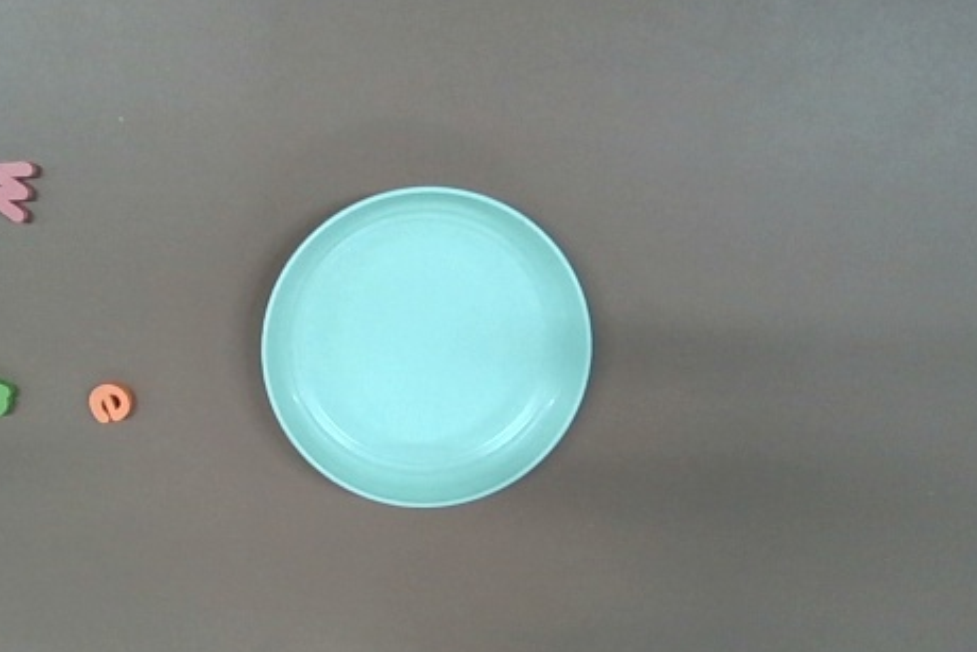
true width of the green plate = 19.8 cm
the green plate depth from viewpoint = 51.6 cm
